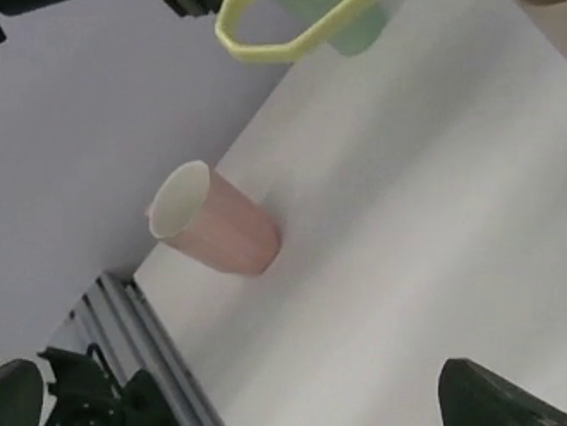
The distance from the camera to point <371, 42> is 73 cm.
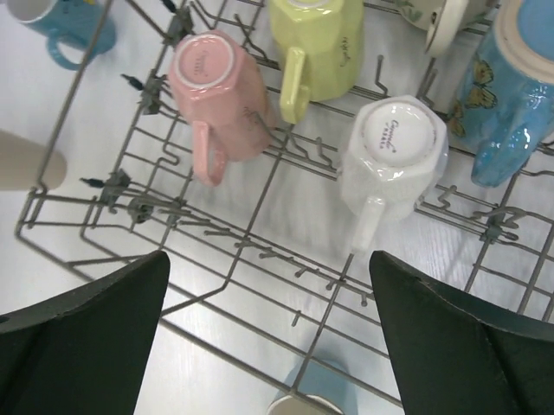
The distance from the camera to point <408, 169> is 22 cm.
